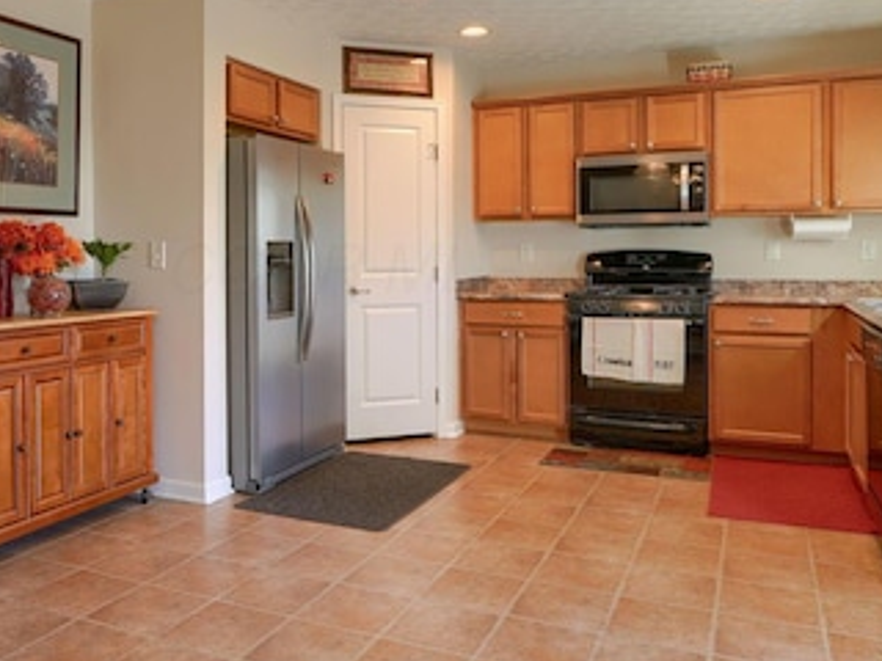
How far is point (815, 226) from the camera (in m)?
4.789
